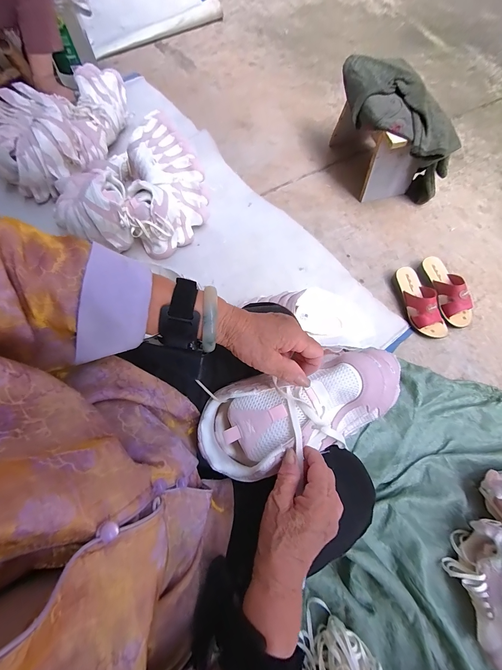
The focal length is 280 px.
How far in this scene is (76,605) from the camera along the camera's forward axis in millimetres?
157

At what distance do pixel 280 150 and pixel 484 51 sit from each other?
3.755ft

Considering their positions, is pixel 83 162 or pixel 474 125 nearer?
pixel 83 162

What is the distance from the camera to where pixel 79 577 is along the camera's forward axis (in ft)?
0.507

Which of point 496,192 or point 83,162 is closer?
point 83,162

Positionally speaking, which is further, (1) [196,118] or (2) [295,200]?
(1) [196,118]

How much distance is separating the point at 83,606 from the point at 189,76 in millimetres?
1635

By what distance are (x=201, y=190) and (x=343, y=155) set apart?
587 millimetres

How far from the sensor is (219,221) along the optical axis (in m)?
0.940

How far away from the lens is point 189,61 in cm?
126.1

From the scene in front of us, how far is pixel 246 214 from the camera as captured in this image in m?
0.959

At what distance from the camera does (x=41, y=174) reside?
0.880 m

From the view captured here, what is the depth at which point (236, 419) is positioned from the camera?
0.339 metres

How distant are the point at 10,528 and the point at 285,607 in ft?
0.726

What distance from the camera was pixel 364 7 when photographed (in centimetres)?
142.7

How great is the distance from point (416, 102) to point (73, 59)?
50.51 inches

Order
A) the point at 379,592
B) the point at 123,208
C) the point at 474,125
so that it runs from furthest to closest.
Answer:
the point at 474,125
the point at 123,208
the point at 379,592

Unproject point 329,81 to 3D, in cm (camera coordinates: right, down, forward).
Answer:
(34.2, -110.5, 120.8)

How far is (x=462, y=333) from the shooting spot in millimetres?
824

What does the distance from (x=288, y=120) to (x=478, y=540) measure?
1.475 m

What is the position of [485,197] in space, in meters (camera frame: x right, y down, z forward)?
(0.853, -0.498, 1.003)

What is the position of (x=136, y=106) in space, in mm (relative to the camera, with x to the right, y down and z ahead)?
(-458, -914, 1107)

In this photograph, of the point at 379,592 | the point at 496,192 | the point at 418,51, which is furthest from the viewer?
the point at 418,51
